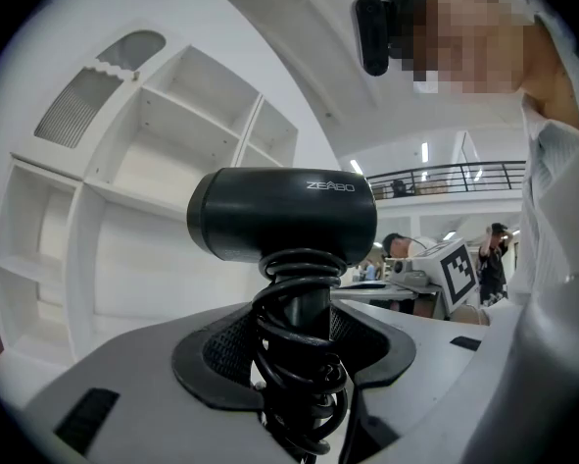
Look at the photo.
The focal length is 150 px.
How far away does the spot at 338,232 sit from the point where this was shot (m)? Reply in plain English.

The depth at the spot at 338,232 is 0.092 metres.

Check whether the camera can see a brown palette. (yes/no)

No

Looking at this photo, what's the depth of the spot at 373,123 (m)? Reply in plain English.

The estimated depth of the spot at 373,123 from the camera is 3.223 metres.

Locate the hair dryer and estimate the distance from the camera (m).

283,216, 0.091 metres

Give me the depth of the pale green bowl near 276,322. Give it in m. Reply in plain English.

I don't see a pale green bowl.

